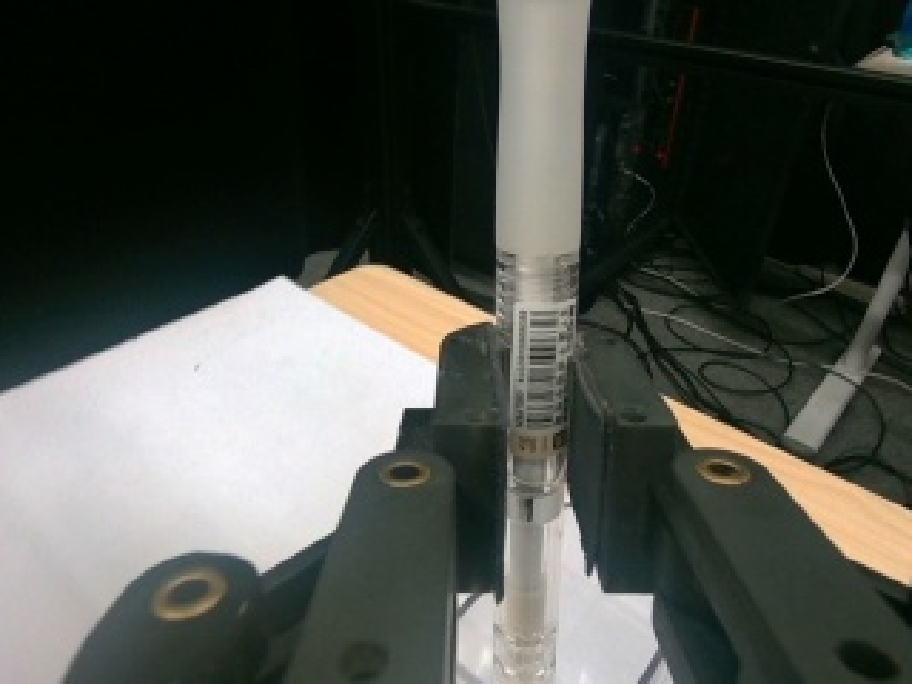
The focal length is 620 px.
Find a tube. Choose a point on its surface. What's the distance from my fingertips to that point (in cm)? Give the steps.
Where the fingertips would meet: at (523, 388), depth ≈ 11.2 cm
Tube: at (540, 286), depth ≈ 9.0 cm
Ahead = object depth − fingertip depth = 9.0 − 11.2 = -2.2 cm
Right of the fingertips ≈ 0.1 cm
Down from the fingertips ≈ -1.6 cm
Straight-line distance = √(ahead² + right² + down²) = √((-2.2)² + 0.1² + (-1.6)²) = 2.7 cm
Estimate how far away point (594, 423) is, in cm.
8.3
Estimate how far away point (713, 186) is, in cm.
166.6
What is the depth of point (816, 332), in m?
1.636
